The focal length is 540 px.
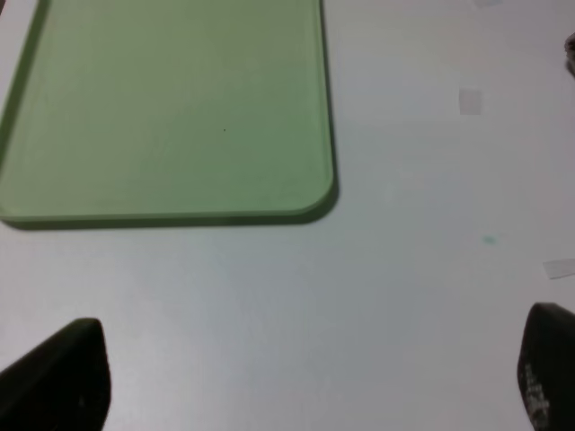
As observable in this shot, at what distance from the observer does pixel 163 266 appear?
0.38 metres

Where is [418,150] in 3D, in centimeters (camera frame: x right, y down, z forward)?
(10.5, -5.0, 43.5)

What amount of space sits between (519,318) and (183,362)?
22.0 centimetres

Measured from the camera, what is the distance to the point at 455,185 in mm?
418

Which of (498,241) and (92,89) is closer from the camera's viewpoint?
(498,241)

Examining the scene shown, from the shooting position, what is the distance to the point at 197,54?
0.49 m

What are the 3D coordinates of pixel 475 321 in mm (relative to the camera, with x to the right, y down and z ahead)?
(124, 71, 361)

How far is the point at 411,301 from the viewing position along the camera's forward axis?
1.208ft

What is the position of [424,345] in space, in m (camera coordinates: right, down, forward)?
(0.089, 0.085, 0.353)

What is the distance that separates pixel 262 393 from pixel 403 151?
0.22 meters

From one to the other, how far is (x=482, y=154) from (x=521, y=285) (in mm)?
111

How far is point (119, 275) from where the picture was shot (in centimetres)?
37.9

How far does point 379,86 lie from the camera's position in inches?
18.57

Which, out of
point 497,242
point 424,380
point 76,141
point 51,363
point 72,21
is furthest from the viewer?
point 72,21

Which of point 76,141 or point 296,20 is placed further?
point 296,20

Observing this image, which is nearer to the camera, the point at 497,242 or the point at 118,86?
the point at 497,242

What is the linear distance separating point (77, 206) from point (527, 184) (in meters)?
0.34

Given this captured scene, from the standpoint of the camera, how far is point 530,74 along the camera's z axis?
1.568 feet

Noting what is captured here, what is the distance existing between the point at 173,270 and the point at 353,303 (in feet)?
0.41

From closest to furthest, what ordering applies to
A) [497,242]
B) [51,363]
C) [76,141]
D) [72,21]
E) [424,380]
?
[51,363]
[424,380]
[497,242]
[76,141]
[72,21]

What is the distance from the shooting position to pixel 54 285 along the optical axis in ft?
1.23

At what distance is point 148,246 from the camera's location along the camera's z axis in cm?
39.0

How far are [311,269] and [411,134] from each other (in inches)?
5.80
